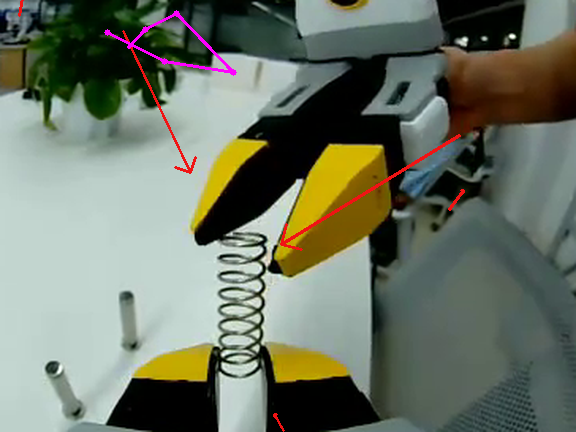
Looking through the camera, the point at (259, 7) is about 509.4 cm away.
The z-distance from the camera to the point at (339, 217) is 10.3 cm.
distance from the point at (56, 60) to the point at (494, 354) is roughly 78.0 cm
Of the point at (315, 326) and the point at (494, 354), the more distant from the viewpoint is the point at (315, 326).
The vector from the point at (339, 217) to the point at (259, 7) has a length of 621.1 cm.
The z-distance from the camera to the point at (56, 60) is 47.7 cm.
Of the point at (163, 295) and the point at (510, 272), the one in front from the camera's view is the point at (510, 272).
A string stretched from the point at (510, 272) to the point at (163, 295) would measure 32.9 cm.
